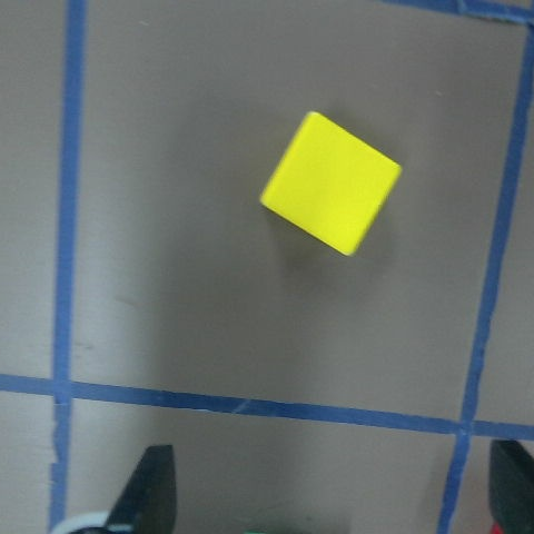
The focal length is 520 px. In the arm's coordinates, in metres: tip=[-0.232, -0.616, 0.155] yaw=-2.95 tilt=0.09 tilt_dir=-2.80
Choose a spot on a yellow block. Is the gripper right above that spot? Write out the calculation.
Yellow block: at (330, 184)
Going straight down, the gripper lands at: (286, 334)
Offset right in the image ~ 0.022 m
Offset up in the image ~ 0.091 m
Image right, in the arm's axes = (cos(yaw), sin(yaw)) = (cos(-2.95), sin(-2.95)) = (-0.982, -0.190)
Image up, in the arm's axes = (-sin(yaw), cos(yaw)) = (0.190, -0.982)
Move = offset right * image right + offset up * image up = 0.022 * (-0.982, -0.190) + 0.091 * (0.190, -0.982) = (-0.004, -0.094) m
Goal = tip + move = (-0.232, -0.616) + (-0.004, -0.094) = (-0.236, -0.710) m
Distance to move = sqrt((-0.004)**2 + (-0.094)**2) = 0.094 m
Lined up (within 0.02 m)? 0.094 >= 0.02, so no
